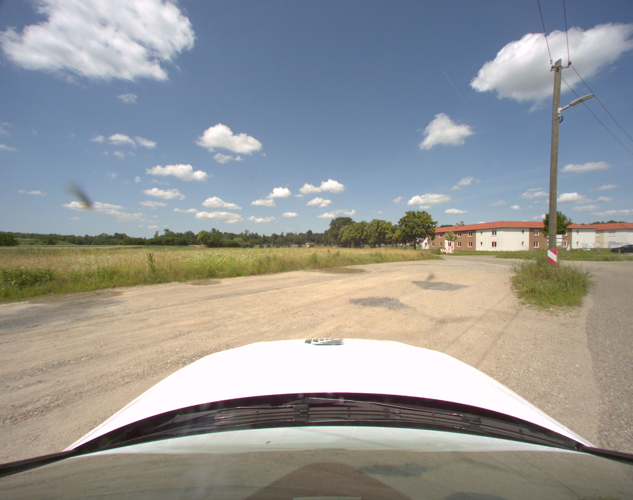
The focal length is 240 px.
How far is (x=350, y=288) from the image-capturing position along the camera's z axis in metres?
8.65

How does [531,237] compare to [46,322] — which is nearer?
[46,322]

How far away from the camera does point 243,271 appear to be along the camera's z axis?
530 inches

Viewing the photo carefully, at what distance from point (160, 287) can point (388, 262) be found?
19.6m

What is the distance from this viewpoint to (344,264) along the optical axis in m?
19.4

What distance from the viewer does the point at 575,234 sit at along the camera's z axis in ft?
187

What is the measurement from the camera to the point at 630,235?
5955 cm

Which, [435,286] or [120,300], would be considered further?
[435,286]

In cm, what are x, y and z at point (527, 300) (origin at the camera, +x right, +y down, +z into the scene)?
(553, 137, 635)

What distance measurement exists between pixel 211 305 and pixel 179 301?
4.88ft

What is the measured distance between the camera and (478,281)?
982cm

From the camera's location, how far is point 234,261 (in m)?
15.7

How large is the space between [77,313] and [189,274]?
585 cm

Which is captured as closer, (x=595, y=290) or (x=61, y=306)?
(x=61, y=306)

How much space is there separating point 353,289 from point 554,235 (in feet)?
116

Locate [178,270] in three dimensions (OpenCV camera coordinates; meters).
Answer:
(-7.02, 1.06, 11.70)

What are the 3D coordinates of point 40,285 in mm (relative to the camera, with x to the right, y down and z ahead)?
(-10039, 1289, 8493)

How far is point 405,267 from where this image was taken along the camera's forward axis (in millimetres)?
18256

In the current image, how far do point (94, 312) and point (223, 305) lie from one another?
124 inches

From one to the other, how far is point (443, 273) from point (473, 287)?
464 cm

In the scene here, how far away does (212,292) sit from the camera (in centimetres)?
839

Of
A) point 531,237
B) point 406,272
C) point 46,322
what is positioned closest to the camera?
point 46,322

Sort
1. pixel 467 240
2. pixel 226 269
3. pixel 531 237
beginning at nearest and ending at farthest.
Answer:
1. pixel 226 269
2. pixel 531 237
3. pixel 467 240
